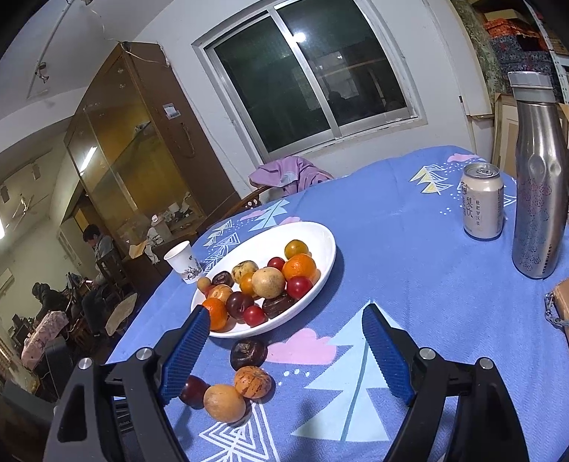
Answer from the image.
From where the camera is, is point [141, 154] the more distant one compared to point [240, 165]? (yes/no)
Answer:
no
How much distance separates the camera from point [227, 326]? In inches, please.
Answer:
11.9 in
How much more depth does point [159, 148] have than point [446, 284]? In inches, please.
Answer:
37.6 in
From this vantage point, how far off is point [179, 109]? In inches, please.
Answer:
49.2 in
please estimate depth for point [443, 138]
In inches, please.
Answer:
42.4 in
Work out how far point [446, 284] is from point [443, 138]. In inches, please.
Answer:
52.5 in
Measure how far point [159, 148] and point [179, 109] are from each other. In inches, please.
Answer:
13.0 in
